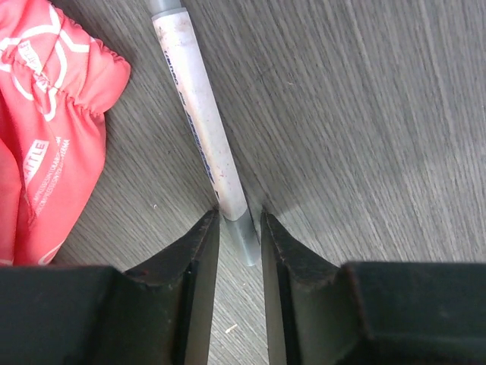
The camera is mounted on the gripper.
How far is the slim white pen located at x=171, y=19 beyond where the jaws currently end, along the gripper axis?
1.0 inches
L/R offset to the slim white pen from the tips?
left 0.9 inches
